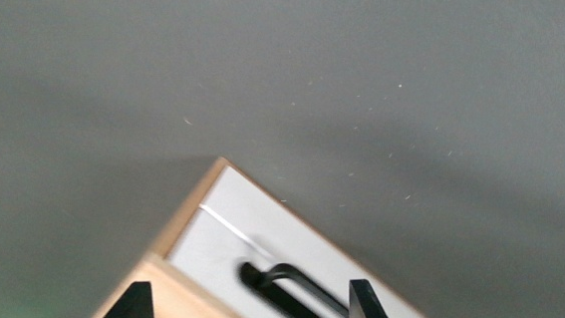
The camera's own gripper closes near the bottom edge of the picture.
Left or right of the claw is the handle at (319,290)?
right
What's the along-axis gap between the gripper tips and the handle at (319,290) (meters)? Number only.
0.163
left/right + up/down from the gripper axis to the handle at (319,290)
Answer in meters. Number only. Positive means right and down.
[0.047, 0.061]
